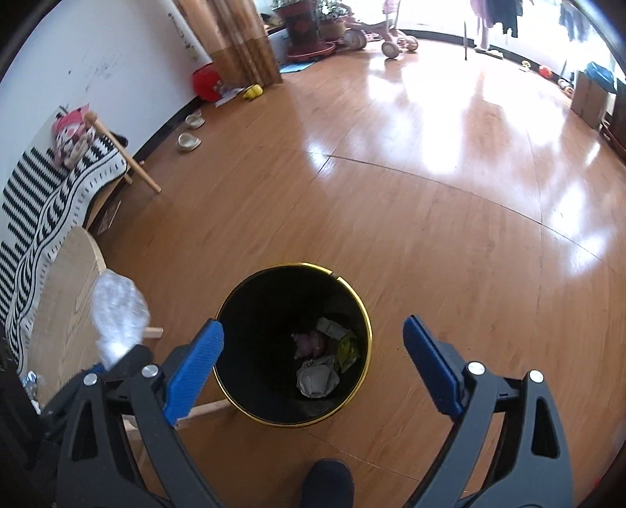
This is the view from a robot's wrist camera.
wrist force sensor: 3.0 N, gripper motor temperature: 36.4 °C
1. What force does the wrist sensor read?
3.0 N
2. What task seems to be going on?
putting trash in a bin
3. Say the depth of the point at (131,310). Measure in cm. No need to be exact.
~13 centimeters.
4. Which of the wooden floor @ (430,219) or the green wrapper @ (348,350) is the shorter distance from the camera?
The green wrapper.
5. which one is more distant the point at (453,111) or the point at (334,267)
The point at (453,111).
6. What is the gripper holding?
The gripper isn't holding anything.
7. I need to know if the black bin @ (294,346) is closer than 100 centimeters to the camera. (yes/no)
Yes.
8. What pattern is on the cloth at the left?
black and white stripes and zigzags
